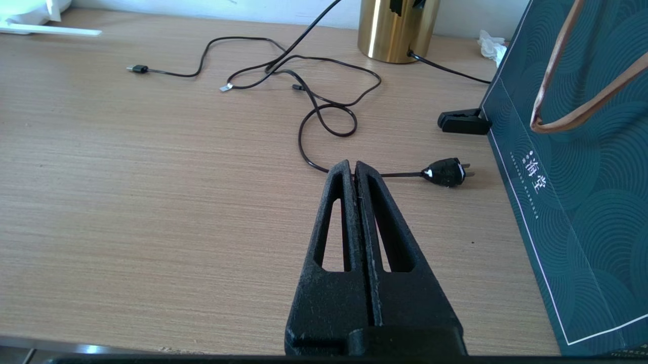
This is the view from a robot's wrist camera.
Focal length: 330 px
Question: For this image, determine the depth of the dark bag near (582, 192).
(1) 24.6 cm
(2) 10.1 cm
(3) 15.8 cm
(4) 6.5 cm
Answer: (1)

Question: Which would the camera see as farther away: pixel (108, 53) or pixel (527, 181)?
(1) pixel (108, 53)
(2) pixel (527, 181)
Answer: (1)

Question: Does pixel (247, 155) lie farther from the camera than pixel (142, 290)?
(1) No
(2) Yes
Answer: (2)

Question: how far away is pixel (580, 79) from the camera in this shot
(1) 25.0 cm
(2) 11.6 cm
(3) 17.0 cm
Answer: (1)

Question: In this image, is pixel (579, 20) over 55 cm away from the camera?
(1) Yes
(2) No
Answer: (2)

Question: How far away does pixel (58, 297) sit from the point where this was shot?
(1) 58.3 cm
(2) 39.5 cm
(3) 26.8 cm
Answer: (3)

